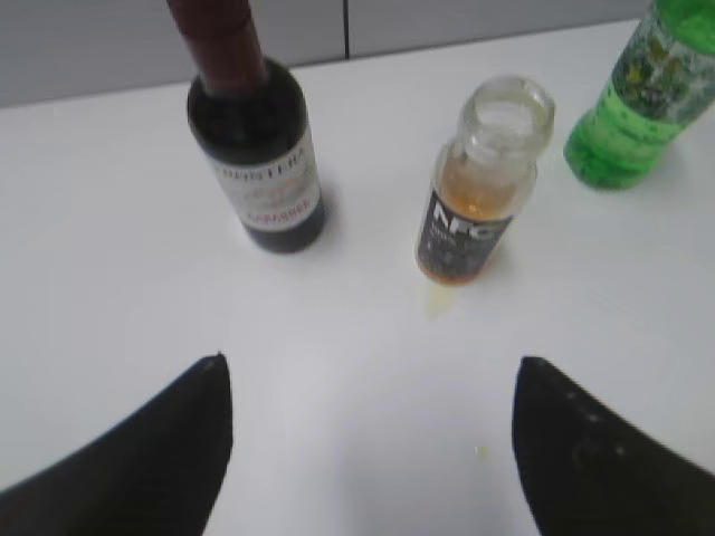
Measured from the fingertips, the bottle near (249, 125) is 17 centimetres away.
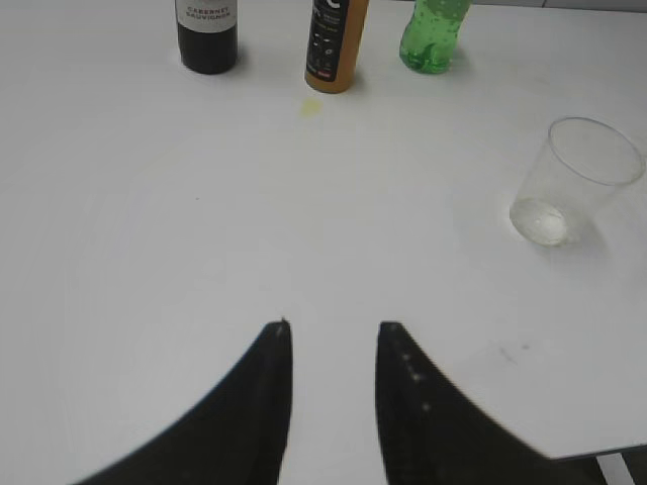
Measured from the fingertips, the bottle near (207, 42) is 45 centimetres away.
